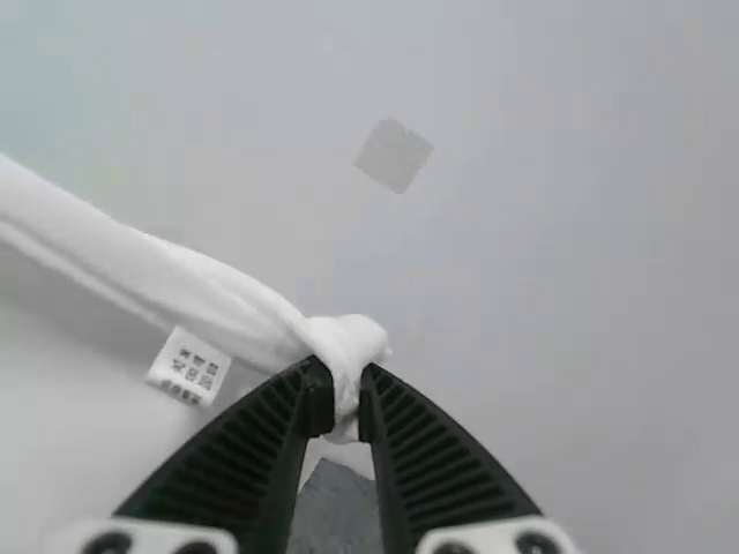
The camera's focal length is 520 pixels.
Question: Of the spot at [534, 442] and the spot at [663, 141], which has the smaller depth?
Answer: the spot at [663, 141]

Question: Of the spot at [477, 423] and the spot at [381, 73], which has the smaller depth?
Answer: the spot at [381, 73]

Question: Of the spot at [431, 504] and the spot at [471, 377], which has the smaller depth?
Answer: the spot at [431, 504]

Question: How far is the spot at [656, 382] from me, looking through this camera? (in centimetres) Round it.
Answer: approximately 57 cm

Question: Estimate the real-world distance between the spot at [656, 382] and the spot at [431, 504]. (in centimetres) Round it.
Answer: approximately 57 cm

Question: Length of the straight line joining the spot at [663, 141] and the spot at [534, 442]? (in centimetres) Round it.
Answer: approximately 35 cm

